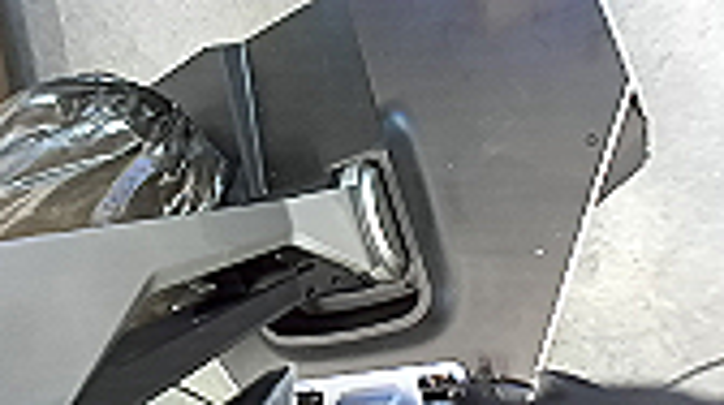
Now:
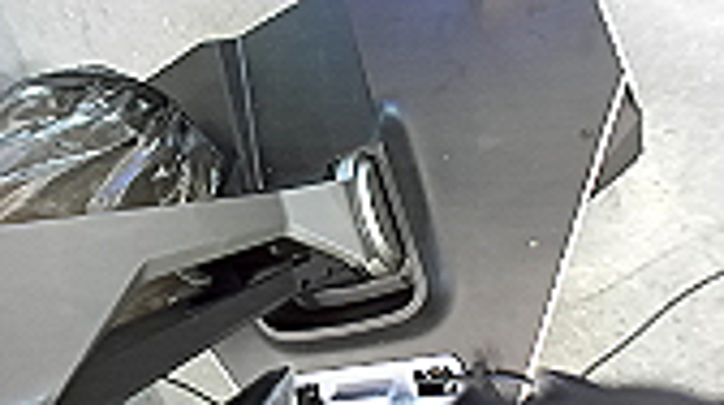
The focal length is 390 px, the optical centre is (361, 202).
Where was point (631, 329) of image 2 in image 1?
hidden
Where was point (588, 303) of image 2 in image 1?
hidden
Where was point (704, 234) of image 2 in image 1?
[663, 321]
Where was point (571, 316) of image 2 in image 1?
hidden
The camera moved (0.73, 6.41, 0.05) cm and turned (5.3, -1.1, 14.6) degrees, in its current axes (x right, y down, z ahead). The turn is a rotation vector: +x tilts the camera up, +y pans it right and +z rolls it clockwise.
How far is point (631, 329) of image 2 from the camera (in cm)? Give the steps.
Match in image 1: hidden, so can't triangulate
Estimated depth ≈ 61.5 cm
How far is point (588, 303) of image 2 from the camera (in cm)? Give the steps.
Match in image 1: hidden, so can't triangulate
Estimated depth ≈ 63.2 cm
